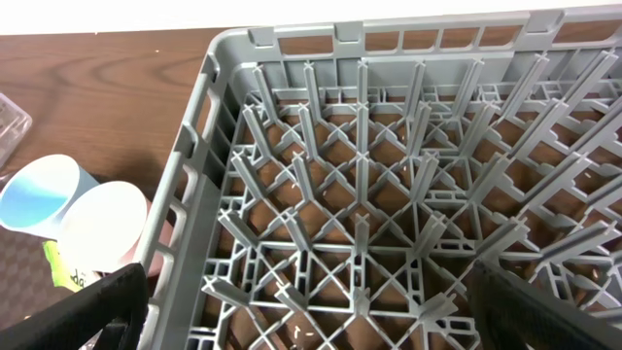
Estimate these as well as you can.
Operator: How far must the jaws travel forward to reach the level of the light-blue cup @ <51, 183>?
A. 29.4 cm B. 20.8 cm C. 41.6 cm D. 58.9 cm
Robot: B.
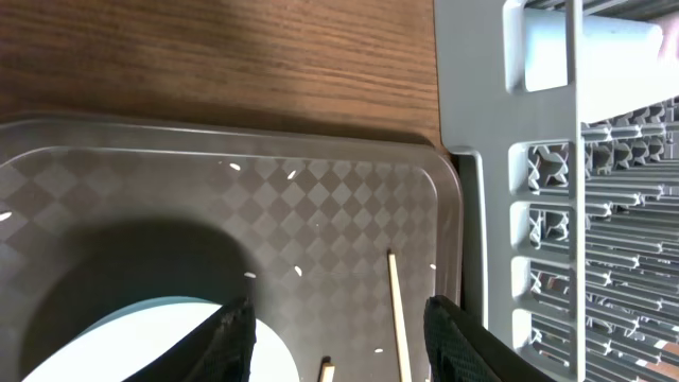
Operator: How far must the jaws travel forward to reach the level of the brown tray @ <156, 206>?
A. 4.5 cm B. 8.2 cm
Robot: B.
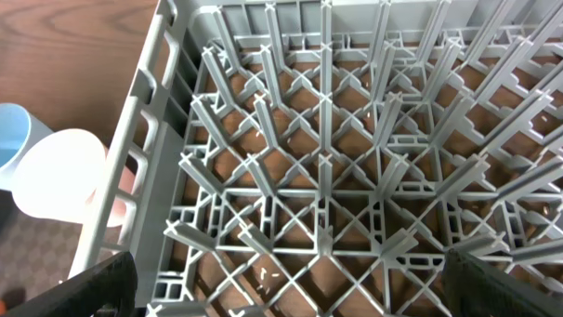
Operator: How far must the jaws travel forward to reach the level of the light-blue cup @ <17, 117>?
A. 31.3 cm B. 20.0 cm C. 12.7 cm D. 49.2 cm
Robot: B.
